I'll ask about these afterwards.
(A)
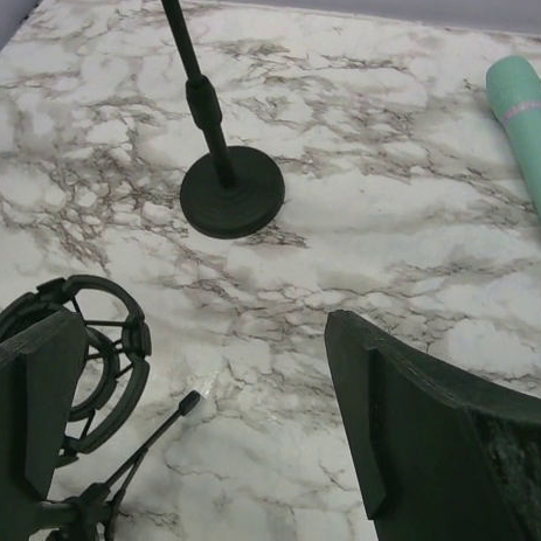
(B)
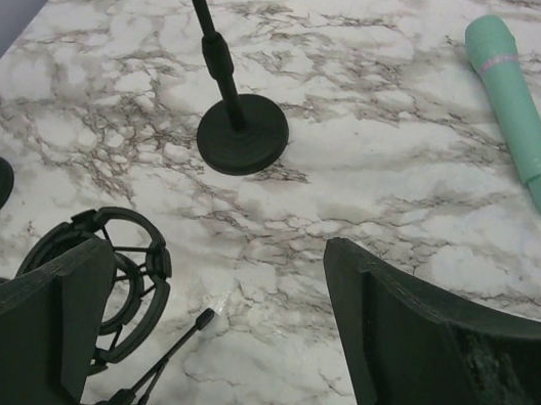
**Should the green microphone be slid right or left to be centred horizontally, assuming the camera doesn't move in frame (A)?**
Left.

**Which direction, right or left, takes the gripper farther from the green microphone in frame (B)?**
Left.

